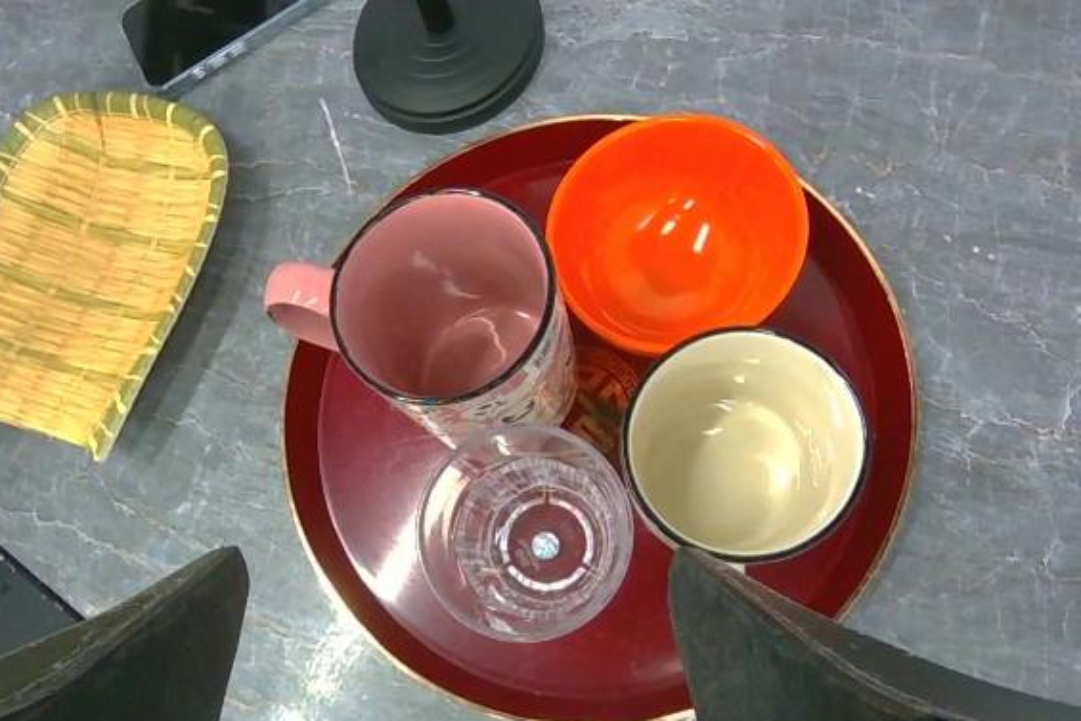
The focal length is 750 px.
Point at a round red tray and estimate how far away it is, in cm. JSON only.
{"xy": [370, 517], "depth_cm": 39.2}
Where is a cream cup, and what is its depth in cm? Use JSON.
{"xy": [743, 440], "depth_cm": 34.8}
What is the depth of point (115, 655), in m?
0.095
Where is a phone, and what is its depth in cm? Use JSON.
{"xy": [211, 29], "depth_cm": 47.1}
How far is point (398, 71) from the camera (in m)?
0.425
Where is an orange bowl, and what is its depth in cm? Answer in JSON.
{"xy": [676, 230], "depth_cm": 34.9}
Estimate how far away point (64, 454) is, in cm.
44.9
